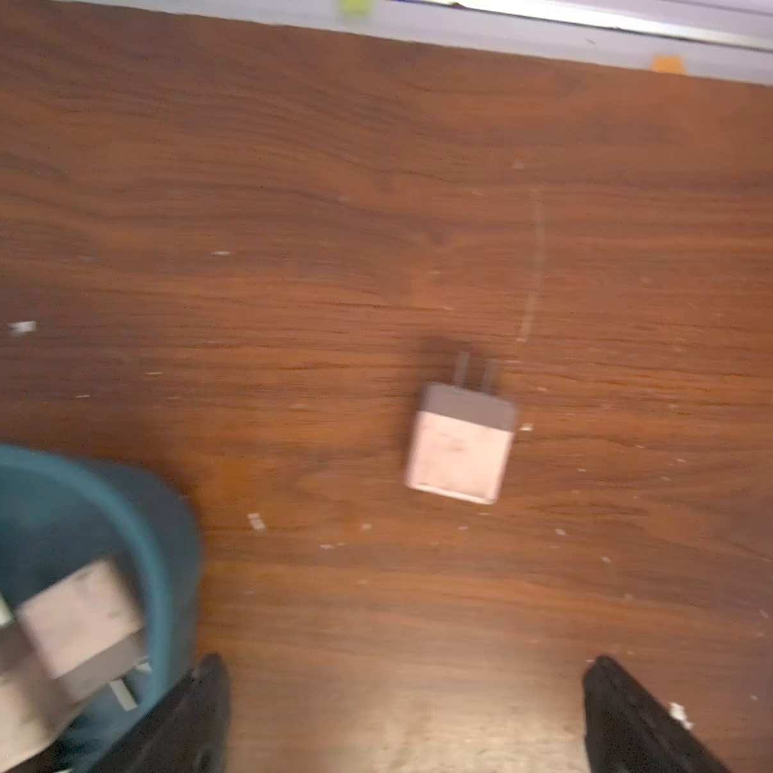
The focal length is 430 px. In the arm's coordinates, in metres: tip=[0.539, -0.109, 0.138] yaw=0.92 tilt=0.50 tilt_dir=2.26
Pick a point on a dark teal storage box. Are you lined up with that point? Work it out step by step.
Dark teal storage box: at (55, 511)
Going straight down, the gripper lands at: (372, 518)
Offset right in the image ≈ -0.144 m
Offset up in the image ≈ 0.008 m
Image right, in the arm's axes = (cos(yaw), sin(yaw)) = (cos(0.92), sin(0.92)) = (0.606, 0.796)
Image up, in the arm's axes = (-sin(yaw), cos(yaw)) = (-0.796, 0.606)
Move = offset right * image right + offset up * image up = -0.144 * (0.606, 0.796) + 0.008 * (-0.796, 0.606) = (-0.094, -0.110) m
Goal = tip + move = (0.539, -0.109) + (-0.094, -0.110) = (0.445, -0.219) m
Distance to move = sqrt((-0.094)^2 + (-0.110)^2) = 0.145 m
Lined up (within 0.02 m)? 0.145 >= 0.02, so no
